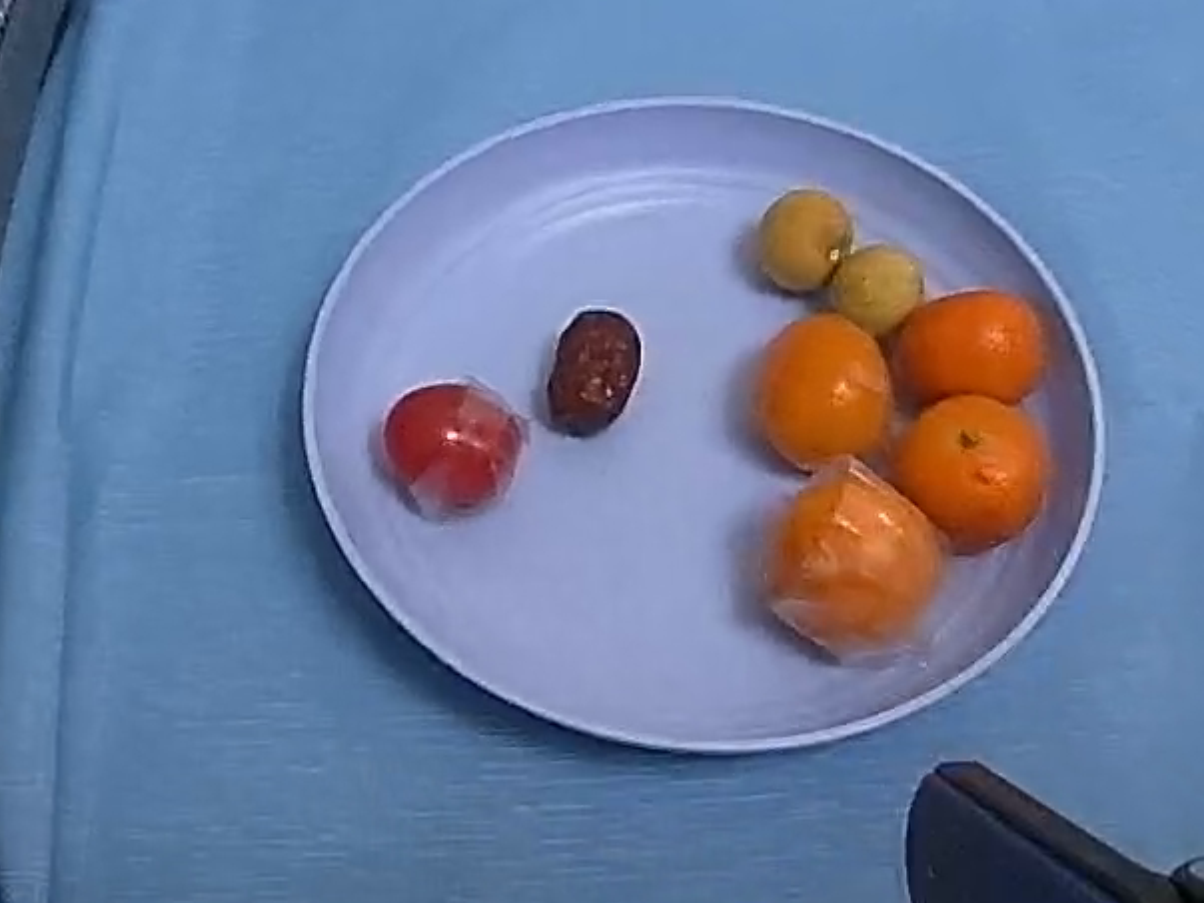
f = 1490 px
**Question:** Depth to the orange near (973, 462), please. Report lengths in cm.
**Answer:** 34

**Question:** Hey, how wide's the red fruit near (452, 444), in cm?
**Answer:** 3

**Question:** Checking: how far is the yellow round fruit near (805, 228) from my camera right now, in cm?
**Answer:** 40

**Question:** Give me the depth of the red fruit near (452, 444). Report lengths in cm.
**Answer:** 36

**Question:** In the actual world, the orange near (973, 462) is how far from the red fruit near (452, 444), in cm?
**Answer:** 13

